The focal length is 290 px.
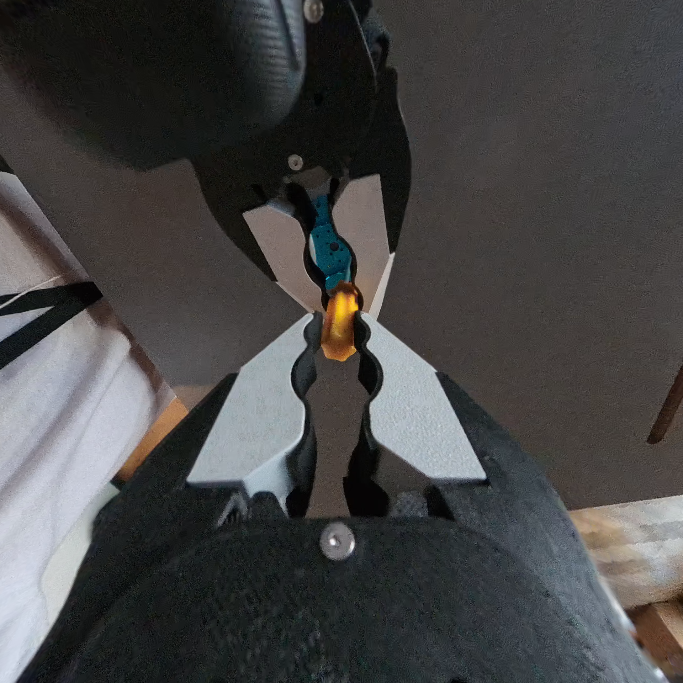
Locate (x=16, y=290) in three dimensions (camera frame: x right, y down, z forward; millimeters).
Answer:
(-267, -42, 235)

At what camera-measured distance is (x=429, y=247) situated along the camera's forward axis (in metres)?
0.26

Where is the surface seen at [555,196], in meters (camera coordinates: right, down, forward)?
(0.178, -0.121, 0.238)

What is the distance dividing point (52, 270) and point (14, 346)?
0.260 feet

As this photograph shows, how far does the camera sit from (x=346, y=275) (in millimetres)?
189

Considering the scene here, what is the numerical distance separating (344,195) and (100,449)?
1.059 ft

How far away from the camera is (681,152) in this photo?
224 millimetres

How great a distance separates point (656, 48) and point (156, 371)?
0.51 metres

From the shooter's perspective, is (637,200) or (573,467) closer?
(637,200)

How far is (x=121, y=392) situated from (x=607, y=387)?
0.55 m

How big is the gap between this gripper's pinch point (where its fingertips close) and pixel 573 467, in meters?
0.49

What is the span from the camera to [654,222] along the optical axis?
25.1 cm

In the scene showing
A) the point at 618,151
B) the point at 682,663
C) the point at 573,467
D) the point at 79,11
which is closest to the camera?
the point at 79,11

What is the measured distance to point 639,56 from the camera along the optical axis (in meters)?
0.20

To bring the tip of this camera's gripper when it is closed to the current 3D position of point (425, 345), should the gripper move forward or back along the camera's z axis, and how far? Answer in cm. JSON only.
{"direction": "forward", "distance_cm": 15.9}

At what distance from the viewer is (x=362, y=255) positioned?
5.97 inches

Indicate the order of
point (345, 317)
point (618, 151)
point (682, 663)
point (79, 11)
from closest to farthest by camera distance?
1. point (79, 11)
2. point (345, 317)
3. point (618, 151)
4. point (682, 663)

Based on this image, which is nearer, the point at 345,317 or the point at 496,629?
the point at 496,629

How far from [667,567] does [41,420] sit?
5.54 metres

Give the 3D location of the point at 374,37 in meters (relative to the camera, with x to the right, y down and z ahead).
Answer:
(0.011, -0.106, 0.100)

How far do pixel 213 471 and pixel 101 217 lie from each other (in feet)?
0.91

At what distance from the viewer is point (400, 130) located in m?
0.11

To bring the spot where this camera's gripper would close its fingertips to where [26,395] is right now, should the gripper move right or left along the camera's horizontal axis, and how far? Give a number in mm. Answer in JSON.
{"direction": "left", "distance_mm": 245}

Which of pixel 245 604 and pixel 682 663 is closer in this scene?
pixel 245 604

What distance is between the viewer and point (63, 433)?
0.774 feet

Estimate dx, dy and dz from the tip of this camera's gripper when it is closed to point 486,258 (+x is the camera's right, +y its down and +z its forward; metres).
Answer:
(0.136, -0.063, 0.112)

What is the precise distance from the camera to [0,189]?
9.85 inches
